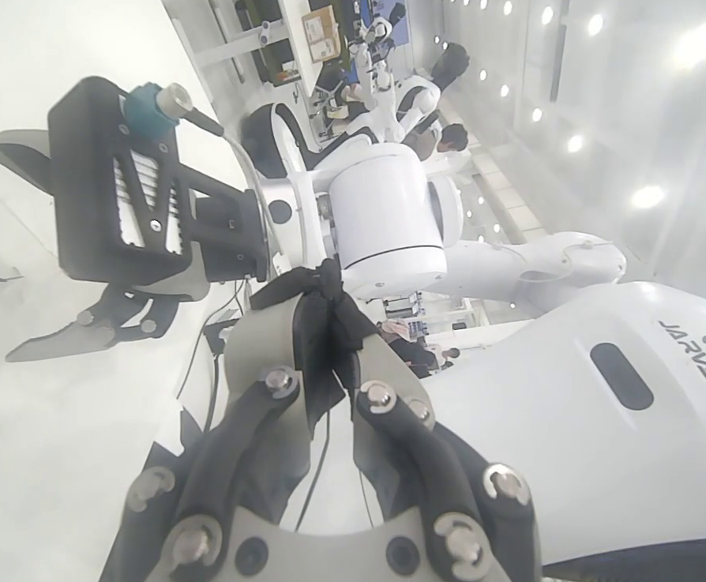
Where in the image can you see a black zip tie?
(316, 335)

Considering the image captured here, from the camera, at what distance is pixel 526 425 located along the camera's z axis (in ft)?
1.14

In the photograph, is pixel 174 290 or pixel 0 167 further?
pixel 0 167

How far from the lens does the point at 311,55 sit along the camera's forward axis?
2067 millimetres

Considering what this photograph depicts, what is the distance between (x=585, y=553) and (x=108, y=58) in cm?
72.5

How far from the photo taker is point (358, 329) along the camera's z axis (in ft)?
0.37

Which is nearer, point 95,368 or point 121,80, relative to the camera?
point 95,368

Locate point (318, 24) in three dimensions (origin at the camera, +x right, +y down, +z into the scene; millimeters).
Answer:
(-199, -1477, 2019)

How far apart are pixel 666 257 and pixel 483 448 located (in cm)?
491.6

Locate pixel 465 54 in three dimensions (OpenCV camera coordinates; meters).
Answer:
(0.666, -1.413, 2.213)

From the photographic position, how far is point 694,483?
0.27 metres

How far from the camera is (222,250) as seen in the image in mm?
204

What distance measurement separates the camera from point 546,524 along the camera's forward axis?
0.31m

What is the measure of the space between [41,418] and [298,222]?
0.27 metres

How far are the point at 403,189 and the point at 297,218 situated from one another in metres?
0.08

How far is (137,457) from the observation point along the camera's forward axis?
1.147 feet

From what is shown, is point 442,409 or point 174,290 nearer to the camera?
point 174,290

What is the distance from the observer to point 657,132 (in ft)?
12.42
